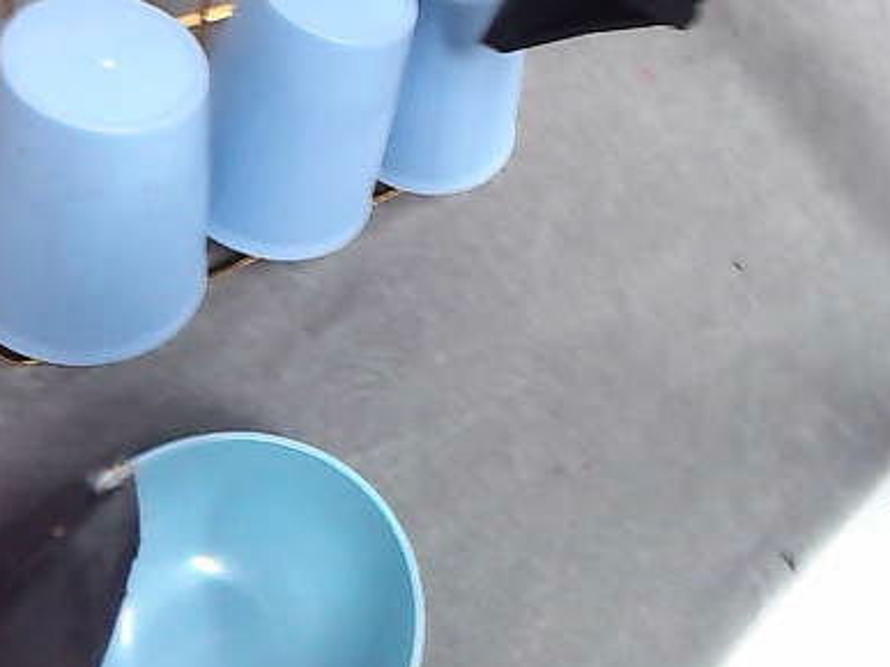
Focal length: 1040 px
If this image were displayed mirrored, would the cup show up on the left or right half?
right
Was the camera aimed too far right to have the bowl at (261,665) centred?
yes
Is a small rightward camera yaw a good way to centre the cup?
no
